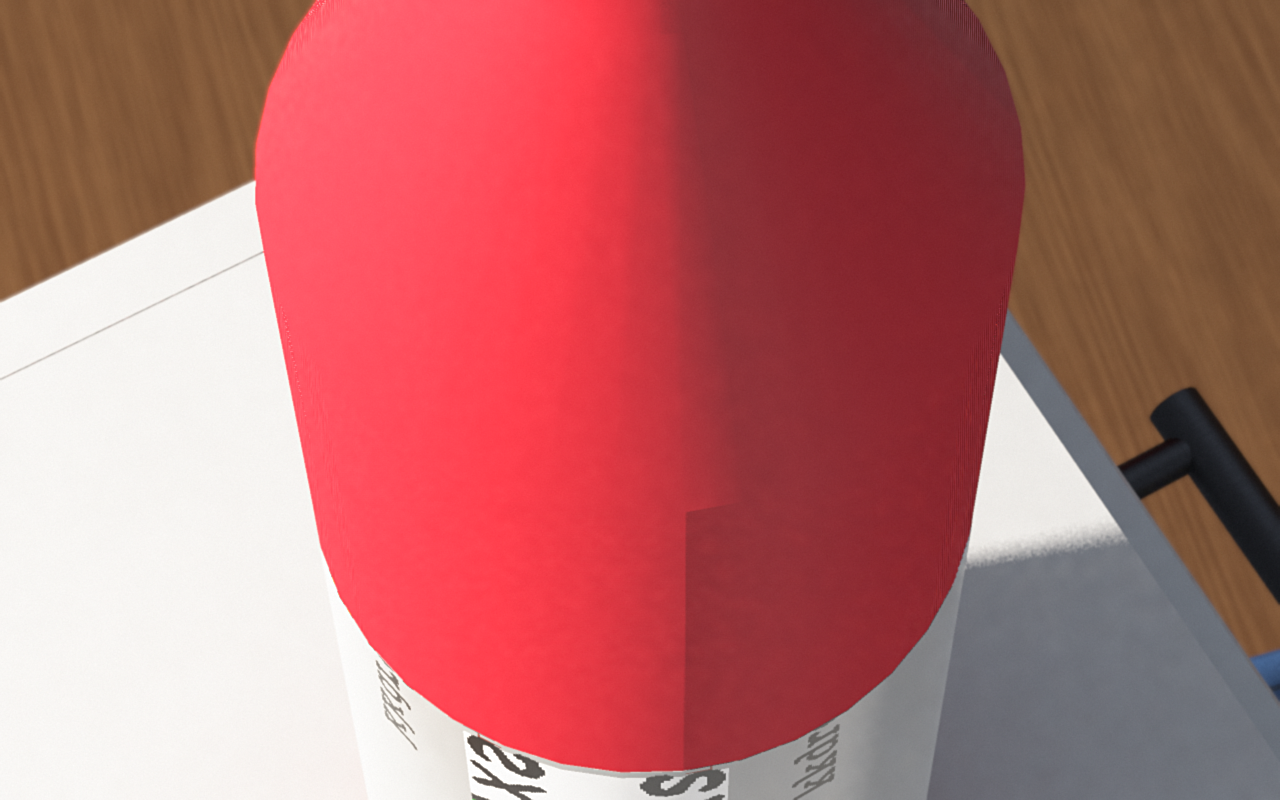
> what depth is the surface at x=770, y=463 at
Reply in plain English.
Looks like 41.8 cm.
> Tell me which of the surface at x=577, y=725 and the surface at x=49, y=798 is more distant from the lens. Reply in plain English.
Farther: the surface at x=49, y=798
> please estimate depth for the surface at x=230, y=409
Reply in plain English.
Its depth is about 68.6 cm.
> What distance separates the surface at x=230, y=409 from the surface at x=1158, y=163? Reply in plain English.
That's roughly 151.7 cm.
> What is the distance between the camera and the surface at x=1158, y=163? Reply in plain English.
Somewhere near 215.3 cm.
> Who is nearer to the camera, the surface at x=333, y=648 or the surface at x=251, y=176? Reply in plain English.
It looks like the surface at x=333, y=648 is nearer.
